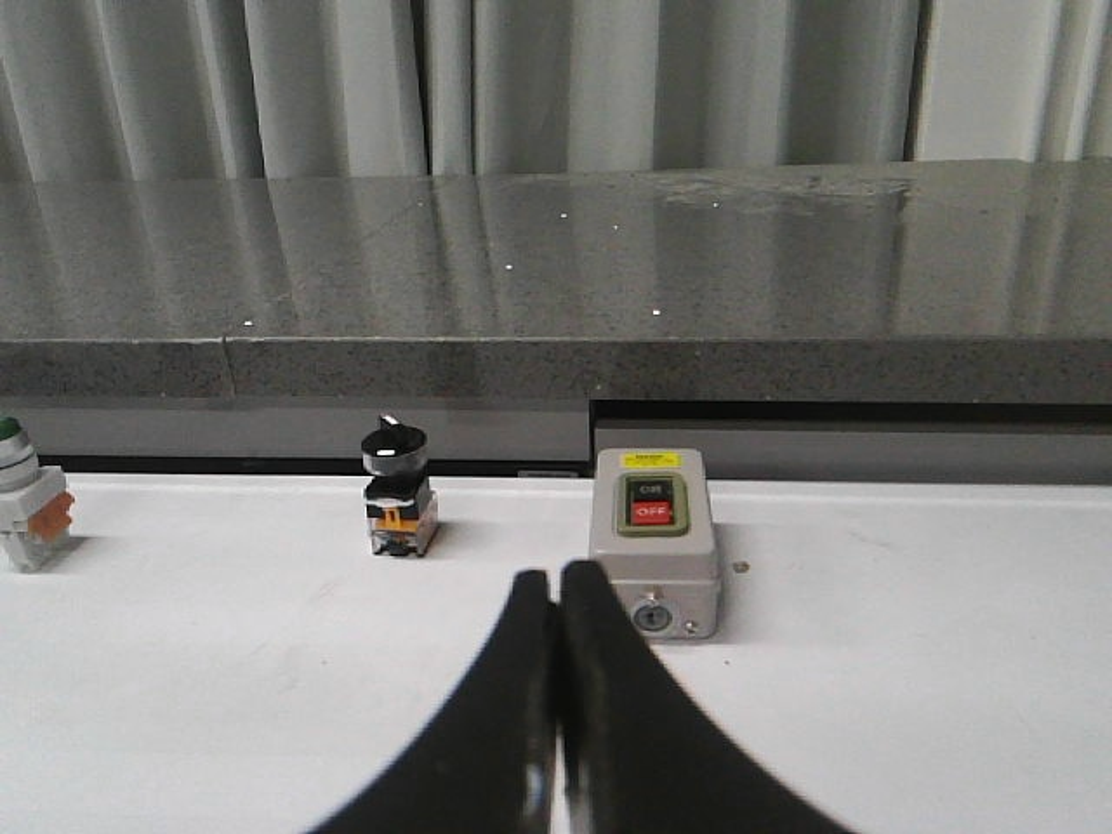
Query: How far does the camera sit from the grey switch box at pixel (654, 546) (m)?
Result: 0.381
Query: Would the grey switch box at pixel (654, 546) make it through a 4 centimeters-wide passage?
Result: No.
